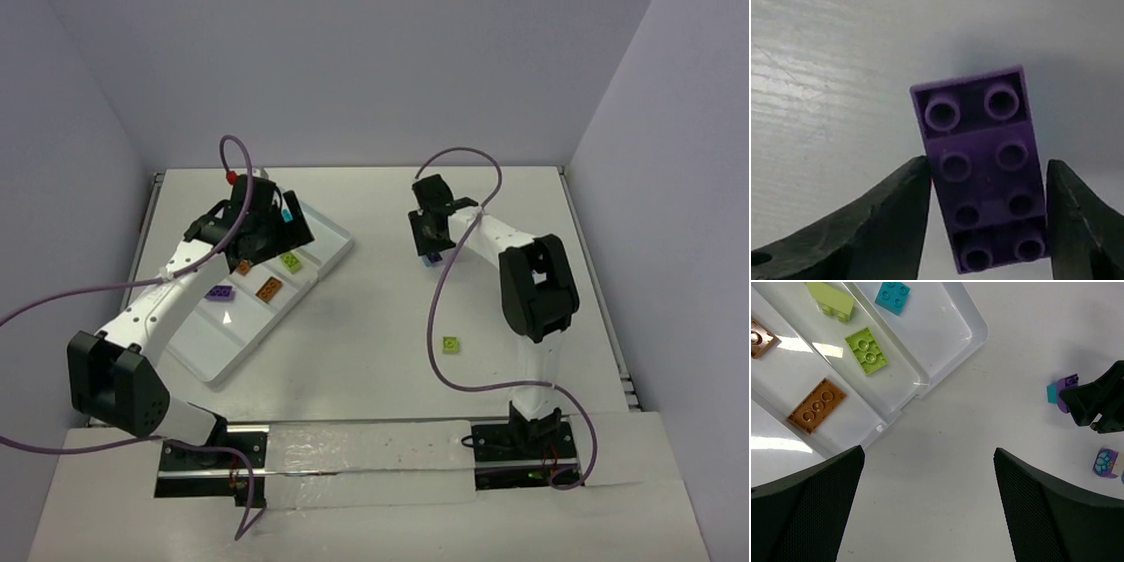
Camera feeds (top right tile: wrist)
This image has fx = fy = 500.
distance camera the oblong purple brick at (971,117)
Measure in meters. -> 0.140m
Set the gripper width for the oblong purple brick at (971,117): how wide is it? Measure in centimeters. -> 3.1cm
